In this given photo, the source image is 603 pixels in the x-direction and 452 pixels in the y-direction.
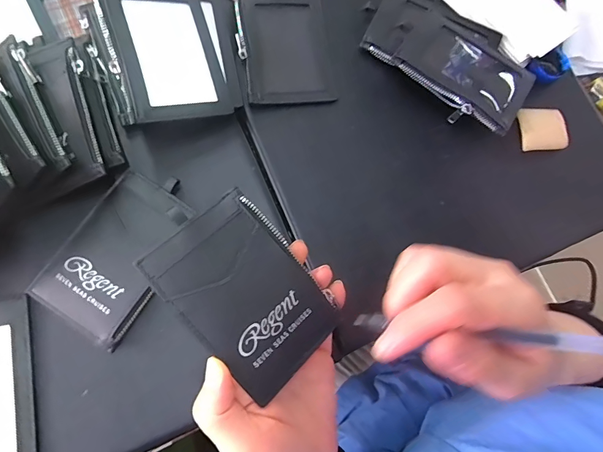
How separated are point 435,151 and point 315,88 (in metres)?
0.116

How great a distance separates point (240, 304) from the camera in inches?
8.54

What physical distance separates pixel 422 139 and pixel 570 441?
0.744 feet

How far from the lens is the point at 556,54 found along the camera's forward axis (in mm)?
328

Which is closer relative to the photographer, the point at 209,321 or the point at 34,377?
the point at 209,321

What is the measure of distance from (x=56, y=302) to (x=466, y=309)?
0.254m

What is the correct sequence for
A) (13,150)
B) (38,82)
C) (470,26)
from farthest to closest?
(470,26), (38,82), (13,150)

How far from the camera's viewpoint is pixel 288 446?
20.7cm

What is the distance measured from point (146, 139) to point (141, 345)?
15.3 cm

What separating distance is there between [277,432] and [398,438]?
0.199m

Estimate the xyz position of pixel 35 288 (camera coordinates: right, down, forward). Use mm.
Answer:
(-182, 43, 253)

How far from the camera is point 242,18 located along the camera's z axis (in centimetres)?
30.7

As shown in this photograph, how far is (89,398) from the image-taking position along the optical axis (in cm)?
24.6

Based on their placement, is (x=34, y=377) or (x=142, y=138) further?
(x=142, y=138)

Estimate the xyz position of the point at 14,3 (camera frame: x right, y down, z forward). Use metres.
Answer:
(-0.243, -0.188, 0.312)

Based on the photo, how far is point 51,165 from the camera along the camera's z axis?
0.240 m

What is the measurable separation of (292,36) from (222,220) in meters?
0.187

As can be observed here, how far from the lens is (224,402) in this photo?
0.197 m

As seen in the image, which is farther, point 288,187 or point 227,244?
point 288,187

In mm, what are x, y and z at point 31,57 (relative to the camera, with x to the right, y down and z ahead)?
(-195, -121, 266)

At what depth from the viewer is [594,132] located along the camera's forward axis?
1.070 ft

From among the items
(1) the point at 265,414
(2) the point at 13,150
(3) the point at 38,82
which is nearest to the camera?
(1) the point at 265,414

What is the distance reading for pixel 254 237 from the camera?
0.741 feet
